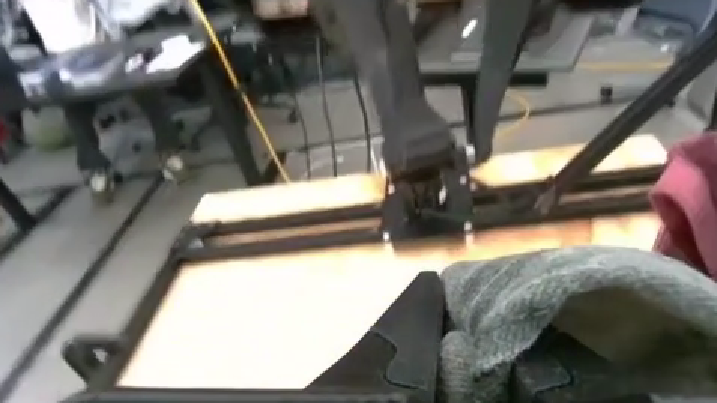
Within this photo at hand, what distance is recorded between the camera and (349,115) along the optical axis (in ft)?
9.71

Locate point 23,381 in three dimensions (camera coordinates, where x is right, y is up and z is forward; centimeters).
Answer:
(-120.3, -64.9, 183.6)

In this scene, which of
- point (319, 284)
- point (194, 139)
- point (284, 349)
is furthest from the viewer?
point (194, 139)

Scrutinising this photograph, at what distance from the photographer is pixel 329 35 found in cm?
21.7

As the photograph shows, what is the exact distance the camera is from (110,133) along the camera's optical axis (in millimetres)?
3159

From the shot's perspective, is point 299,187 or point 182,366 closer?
point 182,366

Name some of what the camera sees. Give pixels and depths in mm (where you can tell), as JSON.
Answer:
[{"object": "grey-green hat", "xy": [475, 342], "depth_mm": 76}, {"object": "cloth", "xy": [594, 310]}]

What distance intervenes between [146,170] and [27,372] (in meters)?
1.30

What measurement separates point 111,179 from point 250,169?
42.68 inches

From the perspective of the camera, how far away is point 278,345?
21.93 inches

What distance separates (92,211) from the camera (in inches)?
108.66

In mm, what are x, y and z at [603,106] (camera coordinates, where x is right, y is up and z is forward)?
(1257, 490, 2397)

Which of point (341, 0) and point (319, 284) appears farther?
point (319, 284)

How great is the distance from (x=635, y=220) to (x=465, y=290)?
57.8 cm

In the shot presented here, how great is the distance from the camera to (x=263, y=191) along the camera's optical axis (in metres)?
0.83

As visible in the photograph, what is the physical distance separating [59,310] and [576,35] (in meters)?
2.20

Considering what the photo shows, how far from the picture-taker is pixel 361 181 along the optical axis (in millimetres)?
779

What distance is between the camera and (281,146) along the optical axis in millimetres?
2792
